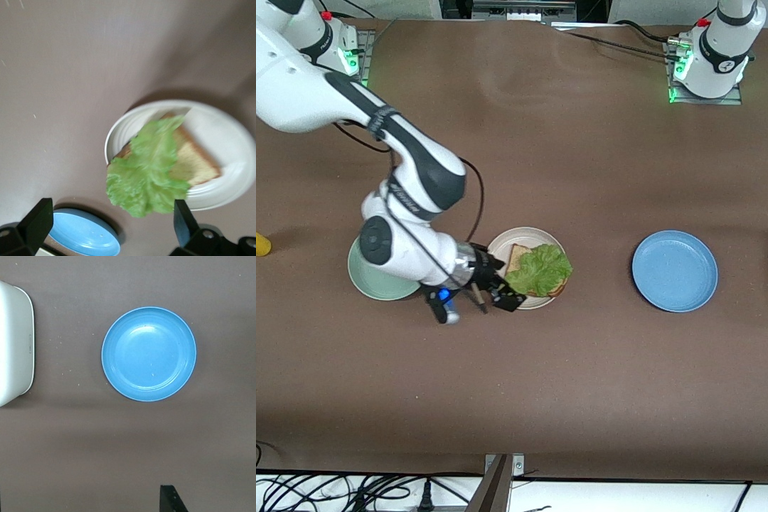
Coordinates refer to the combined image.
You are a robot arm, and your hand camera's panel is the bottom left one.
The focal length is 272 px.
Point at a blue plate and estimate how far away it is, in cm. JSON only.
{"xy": [150, 354], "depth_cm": 58.6}
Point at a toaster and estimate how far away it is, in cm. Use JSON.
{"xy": [8, 343], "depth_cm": 44.3}
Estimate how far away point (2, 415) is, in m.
0.63
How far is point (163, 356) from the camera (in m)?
0.58
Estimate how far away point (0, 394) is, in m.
0.45
